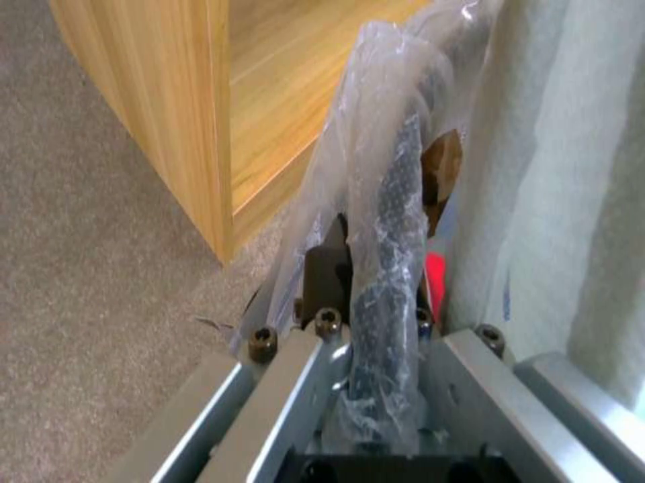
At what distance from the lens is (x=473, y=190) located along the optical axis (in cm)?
9.6

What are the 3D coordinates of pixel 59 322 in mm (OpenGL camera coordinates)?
(-324, -73, -400)

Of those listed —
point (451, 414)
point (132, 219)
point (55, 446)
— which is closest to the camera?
point (451, 414)

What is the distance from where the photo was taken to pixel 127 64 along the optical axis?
1.197 ft

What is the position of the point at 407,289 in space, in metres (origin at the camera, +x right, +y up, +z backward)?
(0.028, -0.011, -0.105)

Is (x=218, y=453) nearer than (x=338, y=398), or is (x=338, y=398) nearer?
(x=218, y=453)

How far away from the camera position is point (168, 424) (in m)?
0.071

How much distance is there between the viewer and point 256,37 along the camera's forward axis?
1.634 feet

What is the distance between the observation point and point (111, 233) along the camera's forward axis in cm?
45.1

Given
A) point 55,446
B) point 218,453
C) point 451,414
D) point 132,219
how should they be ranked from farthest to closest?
point 132,219 > point 55,446 > point 451,414 > point 218,453

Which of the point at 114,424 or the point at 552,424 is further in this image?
the point at 114,424

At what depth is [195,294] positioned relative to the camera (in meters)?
0.446

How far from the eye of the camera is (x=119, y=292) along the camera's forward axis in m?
0.427

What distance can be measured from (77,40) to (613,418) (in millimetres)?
638

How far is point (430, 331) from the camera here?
104 millimetres

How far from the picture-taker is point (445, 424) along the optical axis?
0.302 feet

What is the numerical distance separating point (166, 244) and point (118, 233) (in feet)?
0.213

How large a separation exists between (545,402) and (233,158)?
39.5 cm

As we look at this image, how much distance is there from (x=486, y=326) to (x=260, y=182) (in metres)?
0.350

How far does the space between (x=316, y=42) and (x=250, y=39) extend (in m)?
0.103

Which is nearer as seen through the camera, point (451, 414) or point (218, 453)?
point (218, 453)

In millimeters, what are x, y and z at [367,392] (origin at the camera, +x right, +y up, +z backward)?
(14, -34, -101)

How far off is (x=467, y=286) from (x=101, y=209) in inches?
19.98
